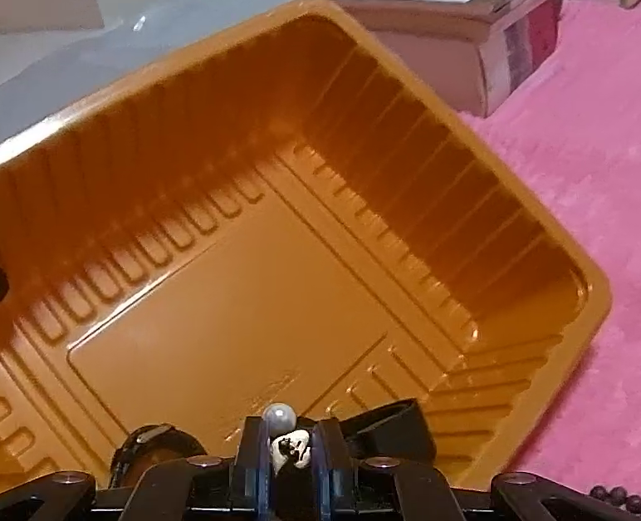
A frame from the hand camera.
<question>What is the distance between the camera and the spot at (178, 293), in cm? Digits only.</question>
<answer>26.4</answer>
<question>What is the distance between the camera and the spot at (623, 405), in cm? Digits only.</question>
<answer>25.6</answer>
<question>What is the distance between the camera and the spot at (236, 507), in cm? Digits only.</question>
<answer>8.6</answer>
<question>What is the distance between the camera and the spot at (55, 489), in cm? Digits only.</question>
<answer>7.9</answer>
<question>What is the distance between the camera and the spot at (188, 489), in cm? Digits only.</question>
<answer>8.3</answer>
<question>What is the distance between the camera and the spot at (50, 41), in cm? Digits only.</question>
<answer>110.8</answer>
